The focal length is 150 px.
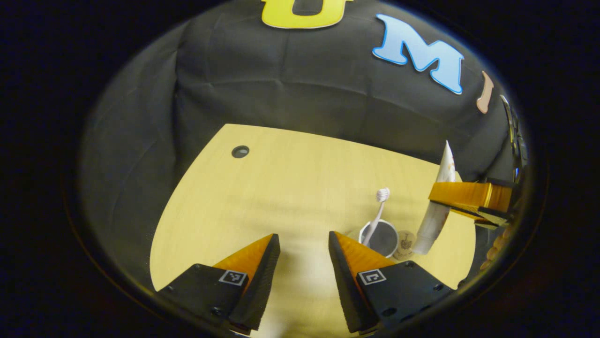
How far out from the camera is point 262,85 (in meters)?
0.430

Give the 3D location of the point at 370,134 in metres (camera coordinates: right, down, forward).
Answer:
(0.273, -0.162, 0.524)

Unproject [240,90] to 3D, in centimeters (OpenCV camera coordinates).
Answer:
(-22.4, -34.1, 45.1)

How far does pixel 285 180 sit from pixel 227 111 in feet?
1.425

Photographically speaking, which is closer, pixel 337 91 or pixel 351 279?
pixel 351 279

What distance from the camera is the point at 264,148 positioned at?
1.562 feet

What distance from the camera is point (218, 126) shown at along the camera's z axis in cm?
59.6

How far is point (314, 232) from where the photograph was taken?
30.8cm

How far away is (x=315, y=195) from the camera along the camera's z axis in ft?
1.227

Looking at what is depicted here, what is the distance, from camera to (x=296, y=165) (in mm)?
437

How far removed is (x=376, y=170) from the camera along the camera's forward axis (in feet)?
1.500

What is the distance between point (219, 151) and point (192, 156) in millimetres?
475

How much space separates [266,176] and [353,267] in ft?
1.156

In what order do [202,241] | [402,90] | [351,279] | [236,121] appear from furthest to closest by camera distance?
[236,121]
[402,90]
[202,241]
[351,279]

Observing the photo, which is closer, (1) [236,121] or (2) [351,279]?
(2) [351,279]

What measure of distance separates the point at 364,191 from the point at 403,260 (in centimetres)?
26.0

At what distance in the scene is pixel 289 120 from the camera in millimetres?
538

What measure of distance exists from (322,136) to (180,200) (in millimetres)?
534

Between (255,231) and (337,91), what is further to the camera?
(337,91)

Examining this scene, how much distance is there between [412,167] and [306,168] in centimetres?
44.3

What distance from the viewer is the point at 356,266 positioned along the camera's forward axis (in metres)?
0.077

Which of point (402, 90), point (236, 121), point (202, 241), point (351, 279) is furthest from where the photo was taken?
point (236, 121)

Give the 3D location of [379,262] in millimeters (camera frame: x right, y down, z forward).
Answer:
(55, 72, 76)
